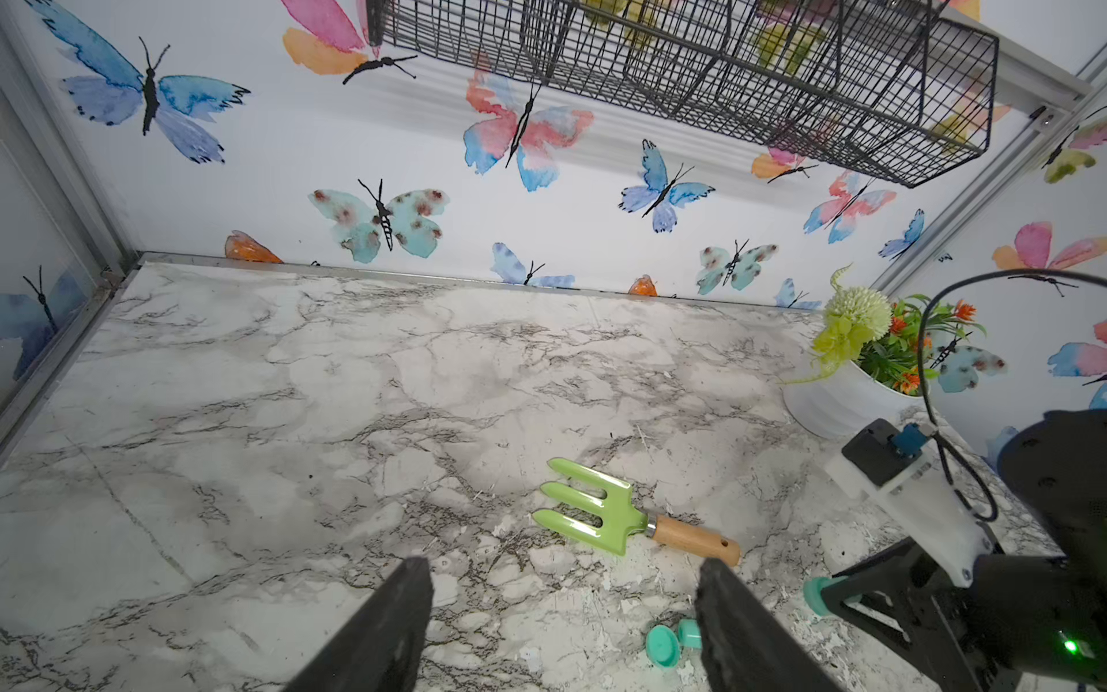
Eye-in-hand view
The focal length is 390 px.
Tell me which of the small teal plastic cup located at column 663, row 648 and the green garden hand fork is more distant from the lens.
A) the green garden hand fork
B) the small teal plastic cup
A

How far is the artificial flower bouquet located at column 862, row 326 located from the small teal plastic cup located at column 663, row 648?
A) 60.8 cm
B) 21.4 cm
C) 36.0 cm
C

